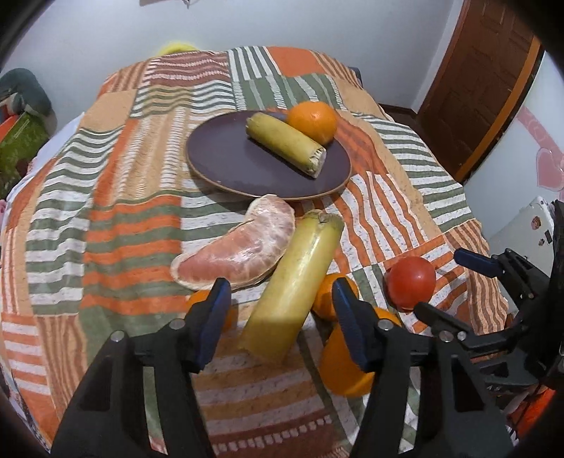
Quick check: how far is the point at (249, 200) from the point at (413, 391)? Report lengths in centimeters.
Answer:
23.9 centimeters
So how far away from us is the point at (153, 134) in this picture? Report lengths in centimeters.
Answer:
25.5 centimeters
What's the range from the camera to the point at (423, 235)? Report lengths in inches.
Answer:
8.8 inches
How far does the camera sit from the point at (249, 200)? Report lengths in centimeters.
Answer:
20.9 centimeters
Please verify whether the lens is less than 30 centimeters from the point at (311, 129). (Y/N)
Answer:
Y
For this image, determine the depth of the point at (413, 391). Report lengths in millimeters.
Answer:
120 millimeters
